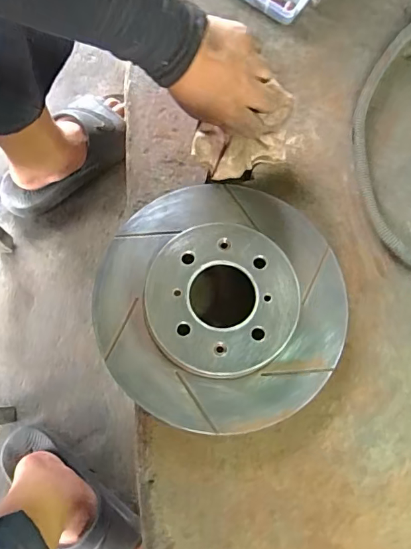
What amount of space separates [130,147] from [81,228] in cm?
23.0

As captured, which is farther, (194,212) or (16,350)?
(16,350)

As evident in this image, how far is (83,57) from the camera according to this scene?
2.670 feet

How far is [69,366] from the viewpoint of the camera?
671 mm

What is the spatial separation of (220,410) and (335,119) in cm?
36.3

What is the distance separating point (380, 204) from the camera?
1.701 feet

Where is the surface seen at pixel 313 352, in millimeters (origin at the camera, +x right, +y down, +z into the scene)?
(105, 79, 442)

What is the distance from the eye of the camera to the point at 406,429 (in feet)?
1.46

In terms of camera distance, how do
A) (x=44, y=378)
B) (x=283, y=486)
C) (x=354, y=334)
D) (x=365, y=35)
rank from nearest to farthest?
(x=283, y=486)
(x=354, y=334)
(x=365, y=35)
(x=44, y=378)

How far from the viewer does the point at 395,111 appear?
54.5 centimetres

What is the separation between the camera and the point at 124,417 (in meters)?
0.64

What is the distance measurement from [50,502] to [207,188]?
421 millimetres

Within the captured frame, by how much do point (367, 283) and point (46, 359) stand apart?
0.48 metres

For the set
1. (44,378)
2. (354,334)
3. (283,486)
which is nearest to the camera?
(283,486)

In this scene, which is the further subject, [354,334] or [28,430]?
[28,430]

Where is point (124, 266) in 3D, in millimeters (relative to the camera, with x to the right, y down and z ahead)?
(-86, -6, 458)

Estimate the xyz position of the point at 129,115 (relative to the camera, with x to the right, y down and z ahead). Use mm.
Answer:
(-96, -193, 556)

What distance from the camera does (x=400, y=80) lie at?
560 mm

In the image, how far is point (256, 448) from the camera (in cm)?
43.5

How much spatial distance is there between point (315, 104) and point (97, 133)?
34.5 centimetres

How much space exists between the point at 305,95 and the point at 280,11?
111 millimetres

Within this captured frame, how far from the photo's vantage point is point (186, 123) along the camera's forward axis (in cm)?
53.0
